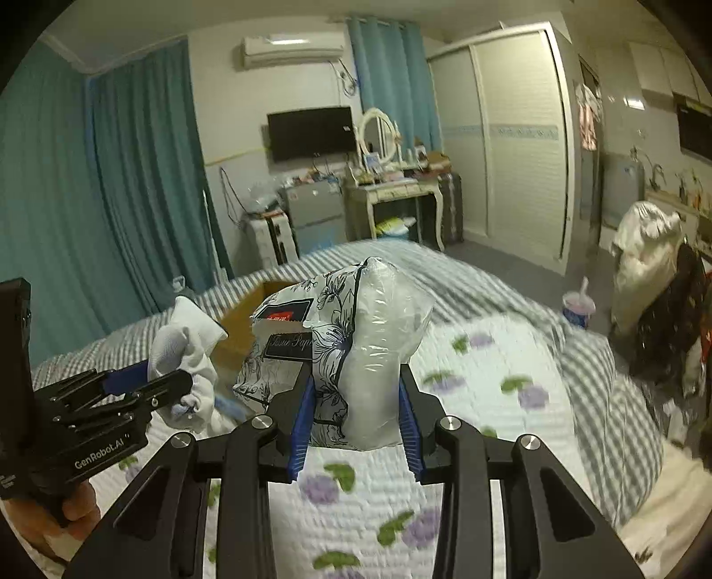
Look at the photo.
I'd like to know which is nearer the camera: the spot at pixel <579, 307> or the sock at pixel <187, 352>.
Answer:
The sock.
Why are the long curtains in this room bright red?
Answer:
They aren't red; the curtains are a blue-green teal.
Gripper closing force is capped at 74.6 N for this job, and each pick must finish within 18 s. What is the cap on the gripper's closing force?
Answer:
74.6 N
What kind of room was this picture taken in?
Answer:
It's a bedroom or studio-style living space with a large bed in the foreground.
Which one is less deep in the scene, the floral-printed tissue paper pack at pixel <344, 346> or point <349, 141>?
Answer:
The floral-printed tissue paper pack at pixel <344, 346>.
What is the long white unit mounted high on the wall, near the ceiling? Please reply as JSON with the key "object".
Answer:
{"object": "air conditioner"}
